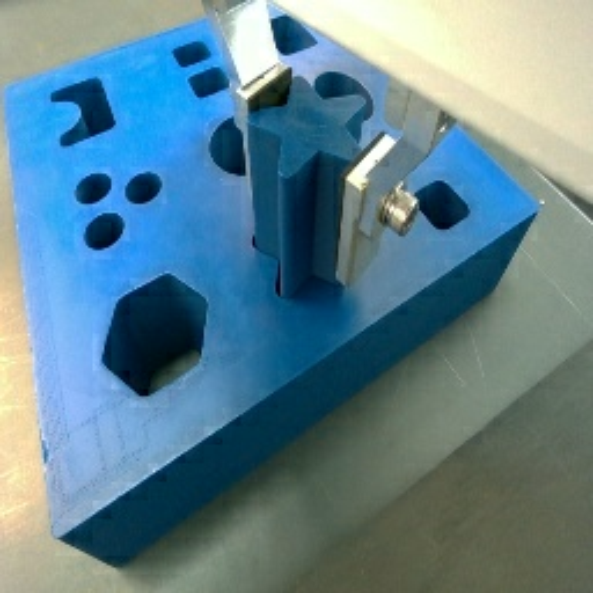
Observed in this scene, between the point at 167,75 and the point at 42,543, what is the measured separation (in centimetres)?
21.0

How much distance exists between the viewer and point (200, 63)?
0.798ft

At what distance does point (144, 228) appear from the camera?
0.174m

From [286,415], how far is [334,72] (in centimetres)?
17.5

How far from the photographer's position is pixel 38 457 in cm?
17.8

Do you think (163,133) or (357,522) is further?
(163,133)

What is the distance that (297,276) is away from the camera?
0.150 metres

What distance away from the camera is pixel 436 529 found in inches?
6.36

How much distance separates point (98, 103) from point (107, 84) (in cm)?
1.9

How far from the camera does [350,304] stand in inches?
6.05

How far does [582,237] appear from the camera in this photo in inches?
9.38

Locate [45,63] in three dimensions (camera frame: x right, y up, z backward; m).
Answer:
(-0.235, 0.168, -0.344)

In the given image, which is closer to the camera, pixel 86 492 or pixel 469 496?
pixel 86 492

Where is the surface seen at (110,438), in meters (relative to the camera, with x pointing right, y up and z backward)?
(-0.064, -0.038, -0.127)

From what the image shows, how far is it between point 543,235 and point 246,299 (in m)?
0.209

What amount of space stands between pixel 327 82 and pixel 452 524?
20.8 centimetres

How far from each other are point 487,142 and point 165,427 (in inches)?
11.09

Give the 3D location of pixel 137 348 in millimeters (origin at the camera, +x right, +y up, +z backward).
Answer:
(-74, -19, -175)

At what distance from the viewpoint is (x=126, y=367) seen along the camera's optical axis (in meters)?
0.163

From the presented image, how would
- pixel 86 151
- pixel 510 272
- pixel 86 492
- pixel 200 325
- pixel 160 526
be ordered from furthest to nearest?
pixel 510 272 → pixel 86 151 → pixel 200 325 → pixel 160 526 → pixel 86 492

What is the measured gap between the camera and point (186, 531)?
0.528 ft

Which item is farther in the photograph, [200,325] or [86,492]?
[200,325]

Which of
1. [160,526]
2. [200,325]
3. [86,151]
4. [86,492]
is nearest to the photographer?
[86,492]
